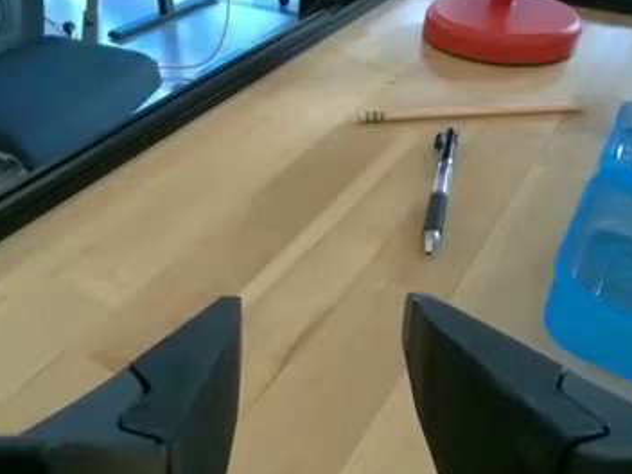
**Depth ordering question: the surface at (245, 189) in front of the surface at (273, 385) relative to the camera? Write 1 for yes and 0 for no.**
0

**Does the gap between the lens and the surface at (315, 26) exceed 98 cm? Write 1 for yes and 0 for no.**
0

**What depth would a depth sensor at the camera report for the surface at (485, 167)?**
41.7 cm, roughly.

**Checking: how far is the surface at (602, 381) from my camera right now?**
It's roughly 28.0 cm from the lens.

